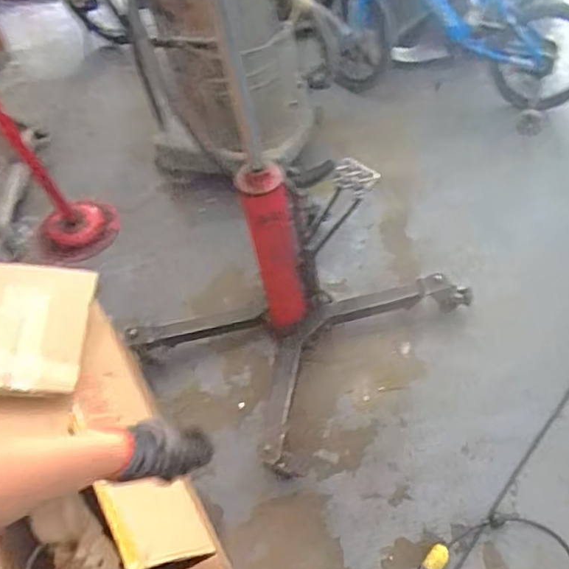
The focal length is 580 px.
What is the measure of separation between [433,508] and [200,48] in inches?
59.93

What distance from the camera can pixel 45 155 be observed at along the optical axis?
2693mm

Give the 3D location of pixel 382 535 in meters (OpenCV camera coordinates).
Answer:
(0.249, 0.637, 1.386)

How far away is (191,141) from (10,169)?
647 millimetres

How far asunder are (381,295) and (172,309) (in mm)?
792

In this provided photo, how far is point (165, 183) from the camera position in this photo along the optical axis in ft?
8.01

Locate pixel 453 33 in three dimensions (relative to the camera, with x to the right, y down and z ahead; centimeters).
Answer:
(70.1, -100.3, 253.3)

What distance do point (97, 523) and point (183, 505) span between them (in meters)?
0.20

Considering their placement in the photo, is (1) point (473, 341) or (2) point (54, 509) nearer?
(2) point (54, 509)

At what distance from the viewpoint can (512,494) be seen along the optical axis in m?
1.43

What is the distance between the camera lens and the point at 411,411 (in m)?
1.63

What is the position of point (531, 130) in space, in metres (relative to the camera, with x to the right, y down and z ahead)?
(0.963, -0.582, 2.321)

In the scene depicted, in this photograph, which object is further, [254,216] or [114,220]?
[114,220]

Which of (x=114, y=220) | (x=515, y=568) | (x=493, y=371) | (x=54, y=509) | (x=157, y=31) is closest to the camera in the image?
(x=54, y=509)

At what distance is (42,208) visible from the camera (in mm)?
2258

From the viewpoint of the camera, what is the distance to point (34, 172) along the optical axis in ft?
7.39

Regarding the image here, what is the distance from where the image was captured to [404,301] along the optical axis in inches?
71.02

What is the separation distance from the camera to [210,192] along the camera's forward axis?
92.37 inches

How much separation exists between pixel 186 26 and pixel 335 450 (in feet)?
4.37

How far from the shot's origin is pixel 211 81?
2013 millimetres

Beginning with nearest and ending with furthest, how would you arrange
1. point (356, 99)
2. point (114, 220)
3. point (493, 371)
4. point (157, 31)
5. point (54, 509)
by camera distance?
point (54, 509), point (493, 371), point (157, 31), point (114, 220), point (356, 99)

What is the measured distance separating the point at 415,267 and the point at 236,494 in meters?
0.98

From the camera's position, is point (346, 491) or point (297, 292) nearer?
point (346, 491)
